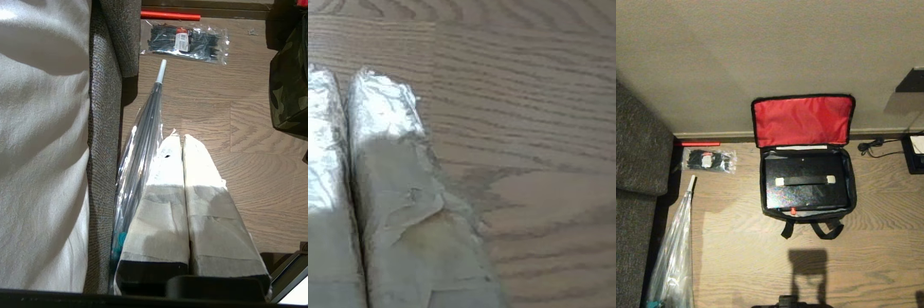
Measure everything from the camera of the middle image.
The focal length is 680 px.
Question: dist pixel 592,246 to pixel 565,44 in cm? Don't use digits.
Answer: nineteen centimetres

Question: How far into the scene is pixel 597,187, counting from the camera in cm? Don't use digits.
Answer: sixty-eight centimetres

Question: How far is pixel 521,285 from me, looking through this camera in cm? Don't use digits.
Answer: sixty-six centimetres

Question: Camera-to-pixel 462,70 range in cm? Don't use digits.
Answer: sixty-six centimetres

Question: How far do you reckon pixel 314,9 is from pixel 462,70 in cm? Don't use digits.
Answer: fifteen centimetres

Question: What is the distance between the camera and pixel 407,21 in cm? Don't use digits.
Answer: sixty-four centimetres

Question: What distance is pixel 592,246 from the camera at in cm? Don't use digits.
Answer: sixty-eight centimetres

